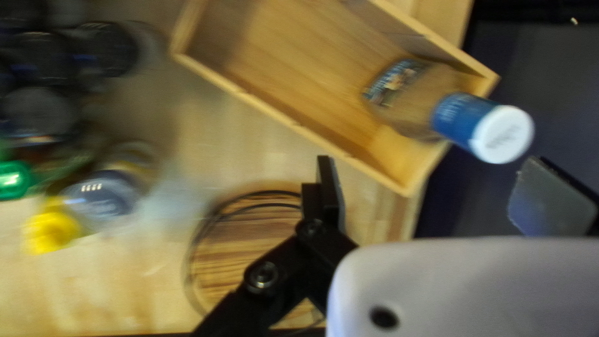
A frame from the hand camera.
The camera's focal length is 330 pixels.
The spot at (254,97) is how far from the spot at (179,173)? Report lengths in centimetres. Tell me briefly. Looks like 17.2 centimeters.
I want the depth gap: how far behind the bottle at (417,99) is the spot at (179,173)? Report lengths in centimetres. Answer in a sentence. I'd say 12.4 centimeters.
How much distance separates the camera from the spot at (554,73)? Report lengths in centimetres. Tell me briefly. 47.0 centimeters from the camera.
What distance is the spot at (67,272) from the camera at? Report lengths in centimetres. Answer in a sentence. The camera is 47.2 centimeters from the spot at (67,272).
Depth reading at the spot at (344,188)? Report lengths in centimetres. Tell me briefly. 47.8 centimeters from the camera.
